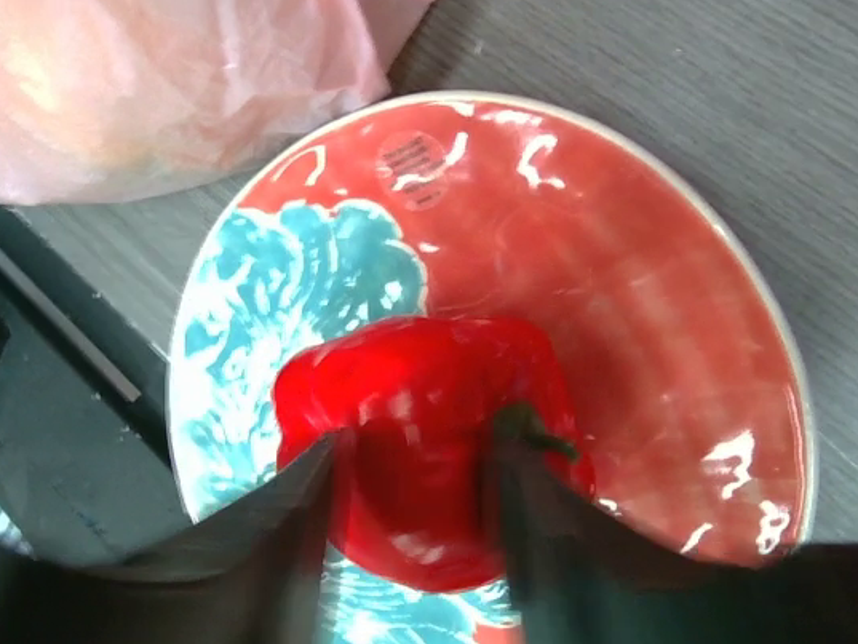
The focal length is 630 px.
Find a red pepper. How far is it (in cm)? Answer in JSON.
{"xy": [430, 454], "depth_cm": 14.1}
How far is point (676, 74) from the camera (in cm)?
17.9
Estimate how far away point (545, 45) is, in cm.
19.1
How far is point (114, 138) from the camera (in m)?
0.155
